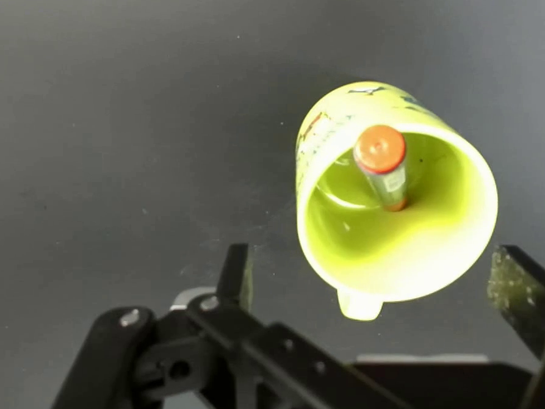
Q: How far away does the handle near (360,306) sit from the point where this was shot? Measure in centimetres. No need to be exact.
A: The camera is 24 centimetres from the handle near (360,306).
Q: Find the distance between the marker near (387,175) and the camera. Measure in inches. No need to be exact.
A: 6 inches, roughly.
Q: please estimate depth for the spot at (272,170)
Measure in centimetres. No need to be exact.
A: 29 centimetres or so.
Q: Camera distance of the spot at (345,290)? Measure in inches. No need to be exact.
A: Depth: 8 inches.
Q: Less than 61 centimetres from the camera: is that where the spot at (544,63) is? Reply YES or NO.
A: YES
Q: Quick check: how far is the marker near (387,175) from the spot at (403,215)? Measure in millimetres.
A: Close to 117 millimetres.
